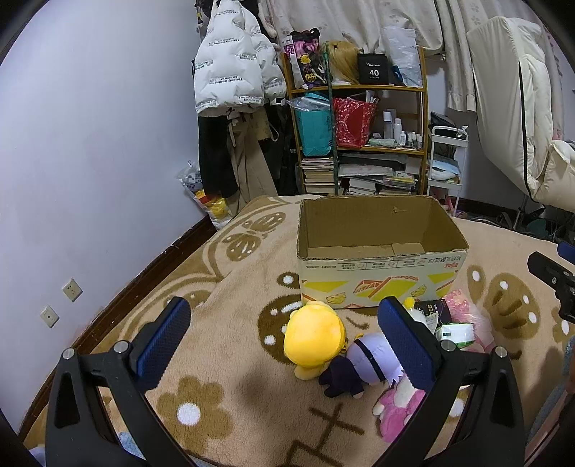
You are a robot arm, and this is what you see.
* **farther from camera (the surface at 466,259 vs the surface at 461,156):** the surface at 461,156
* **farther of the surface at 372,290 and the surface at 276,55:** the surface at 276,55
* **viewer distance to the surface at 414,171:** 1017 mm
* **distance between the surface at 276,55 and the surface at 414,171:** 936 mm
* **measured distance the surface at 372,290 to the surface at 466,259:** 263 mm
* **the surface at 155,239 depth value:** 1097 mm
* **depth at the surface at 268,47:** 779 mm
